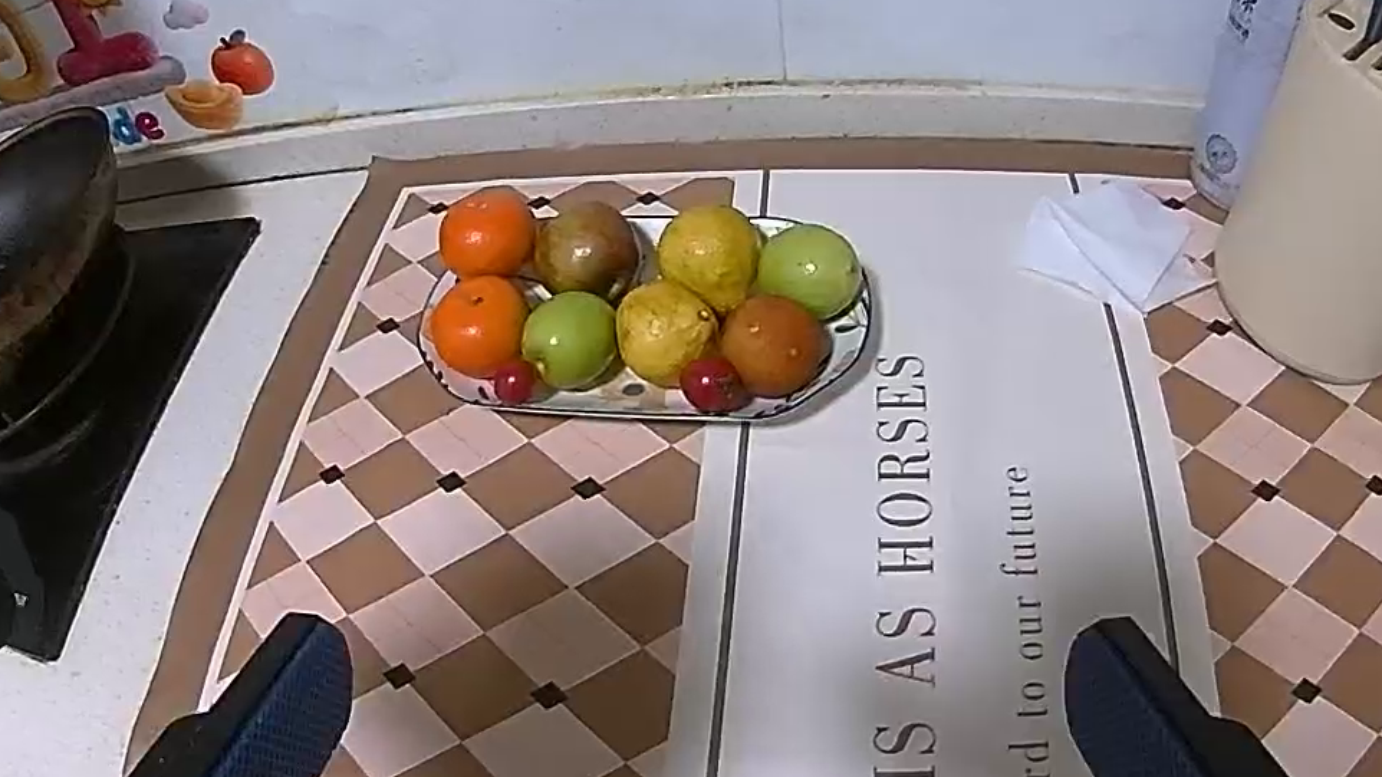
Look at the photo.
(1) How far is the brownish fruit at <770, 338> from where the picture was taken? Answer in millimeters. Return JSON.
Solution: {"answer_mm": 471}
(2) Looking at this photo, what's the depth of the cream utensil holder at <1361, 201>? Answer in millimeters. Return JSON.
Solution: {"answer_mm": 380}
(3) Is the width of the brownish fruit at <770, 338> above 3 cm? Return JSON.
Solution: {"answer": true}
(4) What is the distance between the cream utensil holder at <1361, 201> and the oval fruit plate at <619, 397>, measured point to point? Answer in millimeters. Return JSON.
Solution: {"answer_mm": 441}
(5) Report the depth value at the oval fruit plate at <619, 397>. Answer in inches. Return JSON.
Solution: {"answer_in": 20.3}
